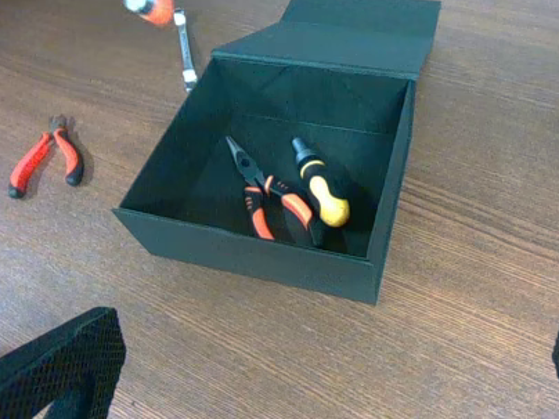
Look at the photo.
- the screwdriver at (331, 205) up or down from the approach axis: down
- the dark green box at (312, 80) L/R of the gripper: left
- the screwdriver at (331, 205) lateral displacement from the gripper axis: left: 0.3 in
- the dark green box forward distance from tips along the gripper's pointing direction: 13.9 in
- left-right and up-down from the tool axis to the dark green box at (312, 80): left: 1.1 in, down: 1.2 in
